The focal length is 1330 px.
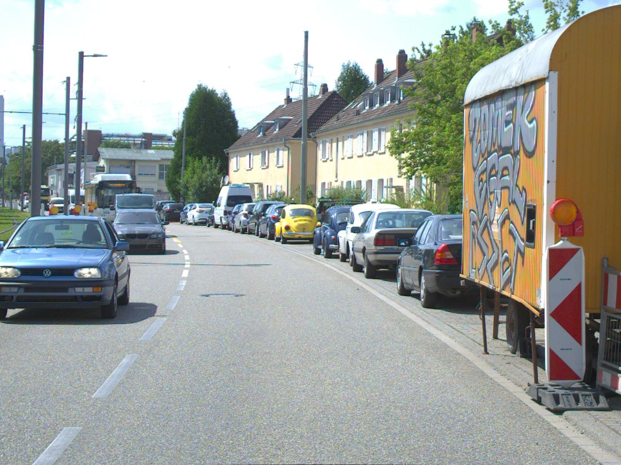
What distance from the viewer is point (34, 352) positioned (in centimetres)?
1356

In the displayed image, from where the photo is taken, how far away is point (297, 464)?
25.9ft

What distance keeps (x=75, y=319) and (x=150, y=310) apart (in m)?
1.60

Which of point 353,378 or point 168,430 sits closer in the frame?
point 168,430

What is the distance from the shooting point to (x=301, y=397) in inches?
417

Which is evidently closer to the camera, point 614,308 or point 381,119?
point 614,308

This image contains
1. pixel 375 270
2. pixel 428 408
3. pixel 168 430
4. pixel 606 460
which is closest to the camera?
pixel 606 460

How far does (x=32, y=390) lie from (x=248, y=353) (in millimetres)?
3188

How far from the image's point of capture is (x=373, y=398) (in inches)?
412

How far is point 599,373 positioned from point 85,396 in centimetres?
408

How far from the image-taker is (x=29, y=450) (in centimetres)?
824

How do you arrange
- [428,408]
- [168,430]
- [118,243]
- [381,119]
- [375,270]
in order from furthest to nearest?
[381,119] → [375,270] → [118,243] → [428,408] → [168,430]

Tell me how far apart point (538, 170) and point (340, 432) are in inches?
116

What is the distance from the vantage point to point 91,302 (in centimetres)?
1784

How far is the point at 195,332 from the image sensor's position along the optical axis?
15.7 metres

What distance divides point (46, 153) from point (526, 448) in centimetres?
3049

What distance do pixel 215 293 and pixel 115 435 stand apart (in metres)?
13.6

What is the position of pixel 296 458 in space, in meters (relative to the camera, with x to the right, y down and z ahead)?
(-0.09, 1.36, 8.02)

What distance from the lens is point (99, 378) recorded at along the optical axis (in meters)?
11.6

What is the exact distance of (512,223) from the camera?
11768 millimetres

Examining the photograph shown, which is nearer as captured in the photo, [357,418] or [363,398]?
[357,418]

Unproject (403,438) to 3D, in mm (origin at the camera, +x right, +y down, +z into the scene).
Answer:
(612, 1347, 8758)

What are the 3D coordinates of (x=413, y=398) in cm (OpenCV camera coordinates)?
(81, 131, 1050)
